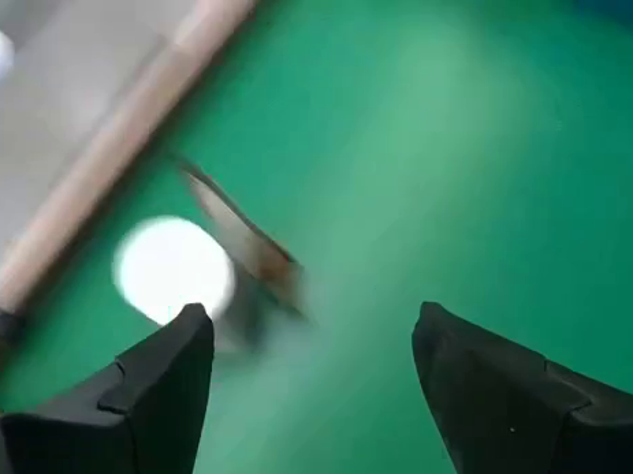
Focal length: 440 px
how far sideways is the white-capped jar at (174,269) from the tool tip
A rough figure will do. Reply in plain English.
=> The side-to-side move that centers the gripper on the white-capped jar at (174,269) is 5 cm left.
How far must the end effector move forward until its tips are level with the white-capped jar at (174,269)? A rough figure will do. Reply in plain English.
=> The fingertips would come level with the white-capped jar at (174,269) after a forward move of 8 cm.
